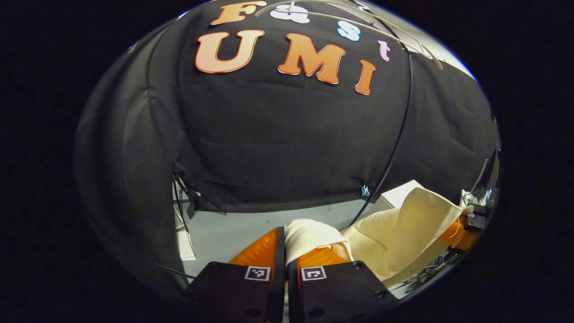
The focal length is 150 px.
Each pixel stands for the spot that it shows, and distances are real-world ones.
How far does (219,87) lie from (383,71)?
95.5 cm

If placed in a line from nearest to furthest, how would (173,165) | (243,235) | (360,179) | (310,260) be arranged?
(310,260) → (173,165) → (243,235) → (360,179)

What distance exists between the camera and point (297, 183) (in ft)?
3.41

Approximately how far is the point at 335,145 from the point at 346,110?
0.847ft

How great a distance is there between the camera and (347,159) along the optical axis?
95.7cm

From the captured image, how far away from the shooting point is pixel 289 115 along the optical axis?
2.356 ft

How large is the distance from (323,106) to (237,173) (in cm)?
69.6

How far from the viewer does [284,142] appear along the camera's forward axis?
2.685ft

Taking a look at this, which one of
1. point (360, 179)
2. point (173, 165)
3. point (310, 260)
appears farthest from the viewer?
point (360, 179)

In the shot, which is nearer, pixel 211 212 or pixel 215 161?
pixel 215 161

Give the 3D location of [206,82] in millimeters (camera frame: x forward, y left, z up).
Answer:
(508, 387, 448)

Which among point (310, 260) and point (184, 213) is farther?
point (184, 213)

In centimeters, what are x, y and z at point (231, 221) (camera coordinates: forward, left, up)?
(98.0, 43.6, -51.6)

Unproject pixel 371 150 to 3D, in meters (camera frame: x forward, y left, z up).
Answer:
(0.929, -0.623, 0.108)

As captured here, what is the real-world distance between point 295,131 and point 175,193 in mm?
875

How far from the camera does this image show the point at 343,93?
65.7 centimetres

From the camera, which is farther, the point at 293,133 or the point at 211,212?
the point at 211,212

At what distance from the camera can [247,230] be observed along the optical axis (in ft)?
3.06

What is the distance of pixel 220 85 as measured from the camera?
1.783 ft

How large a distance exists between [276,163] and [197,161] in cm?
50.8

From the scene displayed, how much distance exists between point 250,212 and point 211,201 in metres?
0.33

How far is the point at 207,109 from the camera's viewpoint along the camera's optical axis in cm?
60.4

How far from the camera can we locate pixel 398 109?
0.72m
